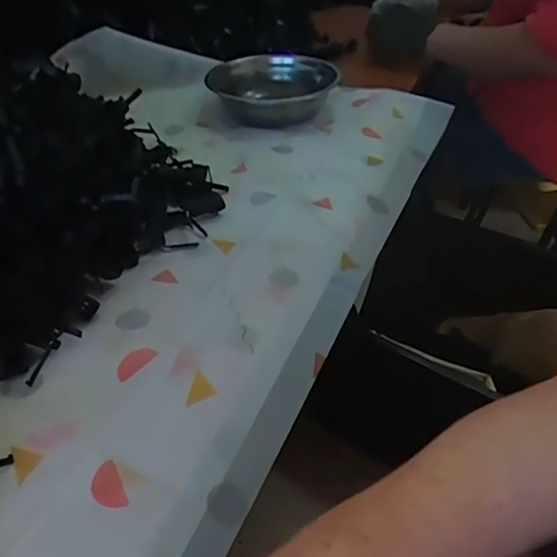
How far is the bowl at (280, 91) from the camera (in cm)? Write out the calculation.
Endpoints: (204, 80), (339, 80)
Physical size ≈ 21.9 cm
Size in pixels = 339 - 204 = 135 px
Focal length ≈ 550 px
Depth = focal length * physical size / size in pixels = 550 * 21.9 / 135 = 89.2 cm
